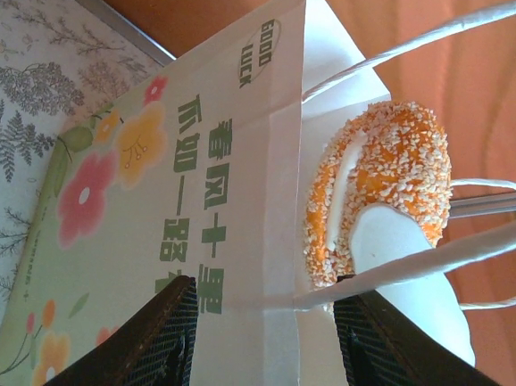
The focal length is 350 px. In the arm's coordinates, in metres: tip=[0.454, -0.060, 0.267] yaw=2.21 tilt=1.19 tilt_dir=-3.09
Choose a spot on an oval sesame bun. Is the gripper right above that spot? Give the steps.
Oval sesame bun: at (392, 147)
Spot straight below the gripper: (267, 291)
Error right in the image: about 0.061 m
Error up in the image: about 0.064 m
Image right, in the arm's axes = (cos(yaw), sin(yaw)) = (cos(2.21), sin(2.21)) = (-0.597, 0.803)
Image up, in the arm's axes = (-sin(yaw), cos(yaw)) = (-0.803, -0.597)
Move = error right * image right + error up * image up = 0.061 * (-0.597, 0.803) + 0.064 * (-0.803, -0.597) = (-0.088, 0.011) m
New position = tip + move = (0.454, -0.060) + (-0.088, 0.011) = (0.366, -0.049) m
Length of the move = sqrt((-0.088)^2 + 0.011^2) = 0.089 m
Lined up (within 0.02 m)? 0.089 >= 0.02, so no
